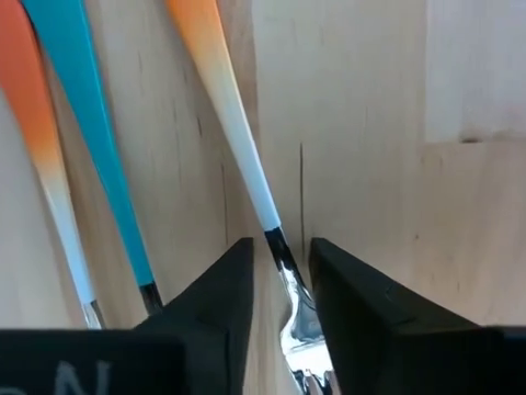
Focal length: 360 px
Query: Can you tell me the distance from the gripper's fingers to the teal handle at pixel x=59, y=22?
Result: 9.7 cm.
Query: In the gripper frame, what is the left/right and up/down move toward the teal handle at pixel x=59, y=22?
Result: Left: 6.8 cm, then up: 6.7 cm.
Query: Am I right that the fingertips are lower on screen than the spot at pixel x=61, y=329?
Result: No.
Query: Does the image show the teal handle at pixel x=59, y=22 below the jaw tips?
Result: No.
